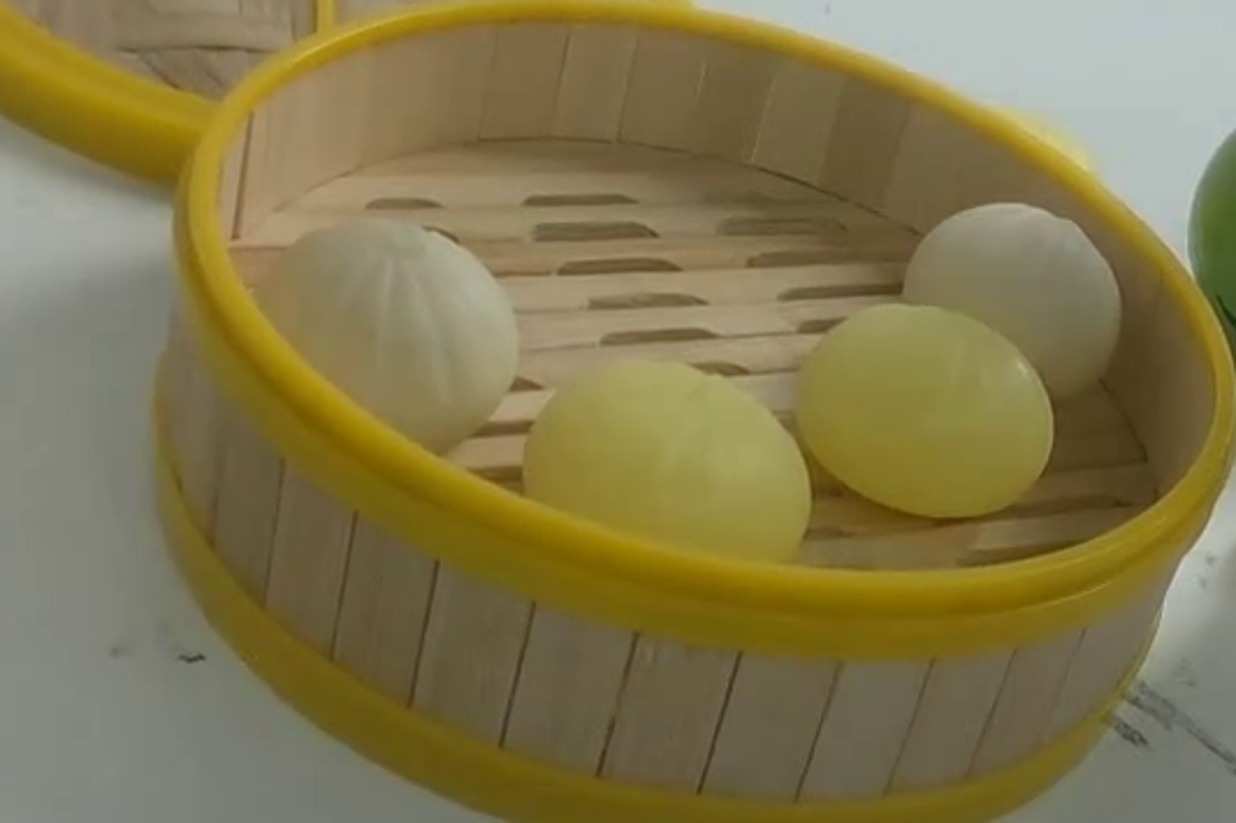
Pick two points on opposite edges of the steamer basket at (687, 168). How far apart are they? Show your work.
Physical span ≈ 19.4 cm
Opposite edges: (179, 268), (1163, 596)
Span in the image = sqrt((1163 - 179)^2 + (596 - 268)^2) = 1037 px
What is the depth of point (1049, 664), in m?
0.389
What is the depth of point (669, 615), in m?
0.351
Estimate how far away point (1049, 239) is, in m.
0.471
